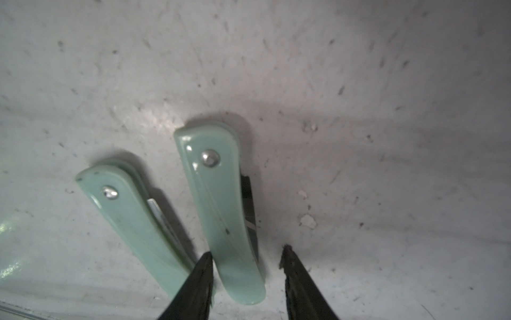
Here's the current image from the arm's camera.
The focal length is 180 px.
lateral correction for the knives at 218,199 - Left.
tool-frame up/down offset to the knives at 218,199 - 0.042 m up.
the knives at 218,199 distance to camera - 0.072 m.
